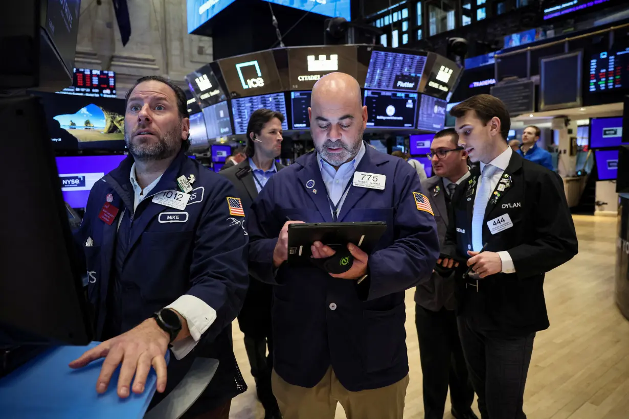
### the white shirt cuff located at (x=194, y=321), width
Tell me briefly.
0.1 metres or so.

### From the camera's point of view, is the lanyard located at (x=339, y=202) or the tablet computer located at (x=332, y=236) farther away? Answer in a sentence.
That's the lanyard.

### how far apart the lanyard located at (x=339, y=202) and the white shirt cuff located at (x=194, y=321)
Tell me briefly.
0.6 metres or so.

